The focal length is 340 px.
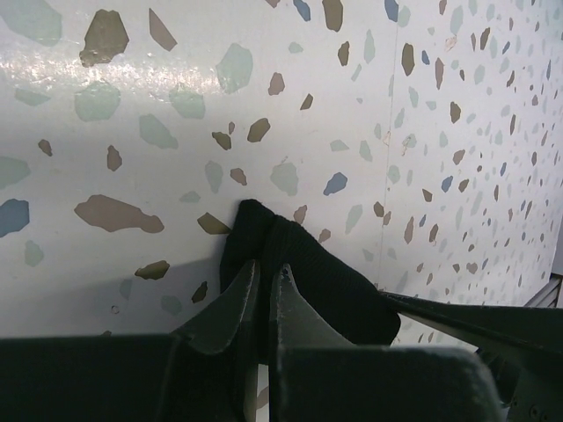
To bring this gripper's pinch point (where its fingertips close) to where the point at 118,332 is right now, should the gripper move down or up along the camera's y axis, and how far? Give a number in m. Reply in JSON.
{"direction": "down", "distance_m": 0.022}

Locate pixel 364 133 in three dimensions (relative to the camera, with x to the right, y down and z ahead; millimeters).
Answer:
(46, -48, 204)

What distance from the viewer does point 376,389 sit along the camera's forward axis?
31 mm

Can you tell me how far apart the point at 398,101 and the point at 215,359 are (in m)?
0.21

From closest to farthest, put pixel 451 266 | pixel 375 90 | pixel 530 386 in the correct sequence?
pixel 530 386
pixel 375 90
pixel 451 266

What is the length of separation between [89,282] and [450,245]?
0.949ft

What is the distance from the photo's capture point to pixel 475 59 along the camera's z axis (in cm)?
27.2

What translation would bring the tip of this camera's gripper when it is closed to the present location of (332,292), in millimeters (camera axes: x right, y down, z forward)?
(31, 14, 20)

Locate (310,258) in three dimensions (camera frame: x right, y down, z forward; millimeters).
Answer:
(11, 21, 165)

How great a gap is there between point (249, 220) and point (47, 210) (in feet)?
0.25

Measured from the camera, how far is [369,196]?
21.9 cm

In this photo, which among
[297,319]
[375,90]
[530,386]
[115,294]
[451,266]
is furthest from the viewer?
[451,266]

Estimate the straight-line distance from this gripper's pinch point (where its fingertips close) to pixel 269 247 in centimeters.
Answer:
1.2

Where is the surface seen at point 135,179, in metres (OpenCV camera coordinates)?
(-0.056, -0.013, 0.127)

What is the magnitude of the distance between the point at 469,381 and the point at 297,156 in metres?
0.15

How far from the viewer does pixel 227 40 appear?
13.8 cm

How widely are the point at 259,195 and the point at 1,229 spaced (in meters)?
0.10

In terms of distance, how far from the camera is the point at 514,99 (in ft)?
1.11

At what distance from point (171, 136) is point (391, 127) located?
143mm

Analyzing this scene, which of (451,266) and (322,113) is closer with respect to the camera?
(322,113)

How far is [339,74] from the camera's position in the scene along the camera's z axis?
0.18 meters

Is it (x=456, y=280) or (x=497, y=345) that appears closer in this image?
(x=497, y=345)

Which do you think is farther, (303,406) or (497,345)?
(497,345)

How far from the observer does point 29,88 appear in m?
0.10

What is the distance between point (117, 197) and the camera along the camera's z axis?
124mm

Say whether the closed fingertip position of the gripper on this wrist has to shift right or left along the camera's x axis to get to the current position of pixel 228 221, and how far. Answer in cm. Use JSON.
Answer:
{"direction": "left", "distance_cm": 1.9}

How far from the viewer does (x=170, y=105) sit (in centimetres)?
12.9
